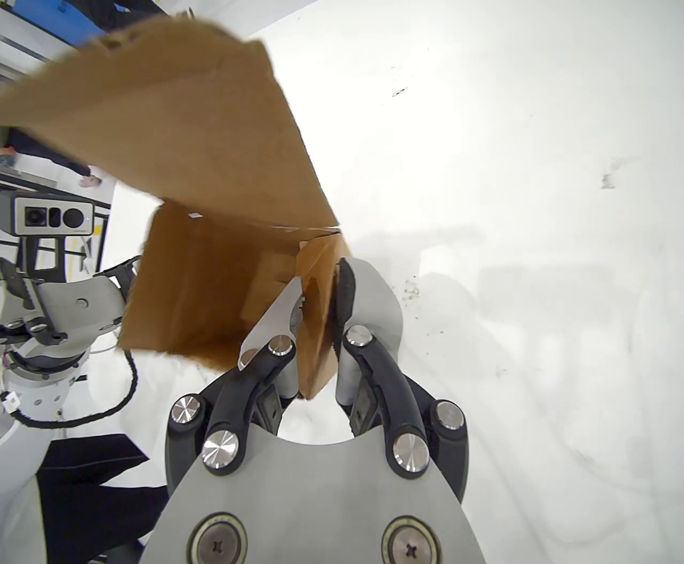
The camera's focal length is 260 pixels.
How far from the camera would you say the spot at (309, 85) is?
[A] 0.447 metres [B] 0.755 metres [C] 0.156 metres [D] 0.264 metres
[D] 0.264 metres
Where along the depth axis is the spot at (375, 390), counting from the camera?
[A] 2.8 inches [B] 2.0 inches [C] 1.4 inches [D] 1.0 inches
[A] 2.8 inches
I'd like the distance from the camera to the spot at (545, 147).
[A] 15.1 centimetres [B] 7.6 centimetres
[A] 15.1 centimetres
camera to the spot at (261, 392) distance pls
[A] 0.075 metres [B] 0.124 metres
[A] 0.075 metres
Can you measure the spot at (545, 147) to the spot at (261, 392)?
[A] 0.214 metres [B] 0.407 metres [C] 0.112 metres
[A] 0.214 metres
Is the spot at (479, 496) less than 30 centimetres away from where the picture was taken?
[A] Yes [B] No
[A] Yes
